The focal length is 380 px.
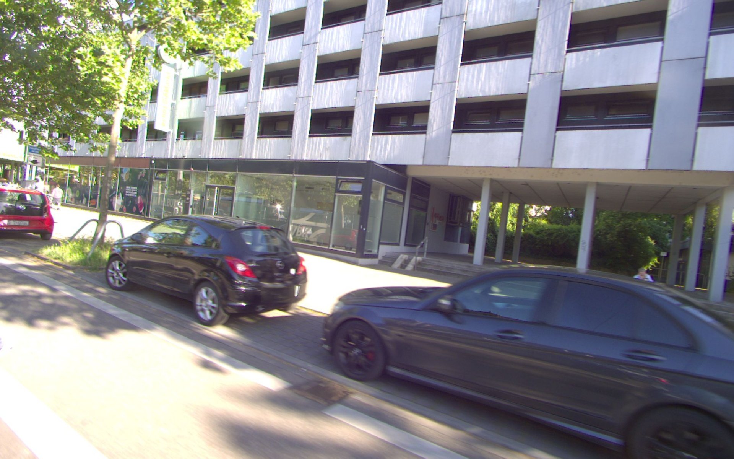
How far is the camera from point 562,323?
3278mm

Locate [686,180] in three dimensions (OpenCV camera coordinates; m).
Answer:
(10.91, -1.96, 12.95)

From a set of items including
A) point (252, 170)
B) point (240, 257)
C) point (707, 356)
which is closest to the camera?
point (707, 356)

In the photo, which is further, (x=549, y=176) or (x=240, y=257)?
(x=549, y=176)

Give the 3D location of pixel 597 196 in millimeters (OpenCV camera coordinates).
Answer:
(10781, -1955, 17775)

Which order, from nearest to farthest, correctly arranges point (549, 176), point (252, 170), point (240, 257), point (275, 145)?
1. point (240, 257)
2. point (549, 176)
3. point (252, 170)
4. point (275, 145)

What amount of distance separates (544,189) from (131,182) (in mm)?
25198

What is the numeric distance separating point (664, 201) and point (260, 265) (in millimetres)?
18543

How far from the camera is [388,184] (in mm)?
16925

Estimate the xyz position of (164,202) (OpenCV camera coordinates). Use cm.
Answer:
(-1252, -219, 2309)

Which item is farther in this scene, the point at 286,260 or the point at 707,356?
the point at 286,260

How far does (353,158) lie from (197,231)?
1340 centimetres

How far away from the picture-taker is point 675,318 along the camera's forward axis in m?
2.80

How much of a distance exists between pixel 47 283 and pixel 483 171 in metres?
15.1

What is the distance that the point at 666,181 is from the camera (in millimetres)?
13253

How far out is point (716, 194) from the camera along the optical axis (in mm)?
13747

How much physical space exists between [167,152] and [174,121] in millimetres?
2141

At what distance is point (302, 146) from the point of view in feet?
66.4

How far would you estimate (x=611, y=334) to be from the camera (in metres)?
3.00

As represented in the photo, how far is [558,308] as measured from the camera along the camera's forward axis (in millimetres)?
3210

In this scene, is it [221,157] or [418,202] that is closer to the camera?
[418,202]

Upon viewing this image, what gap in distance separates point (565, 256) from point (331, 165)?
2118 centimetres

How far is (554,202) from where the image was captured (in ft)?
71.8
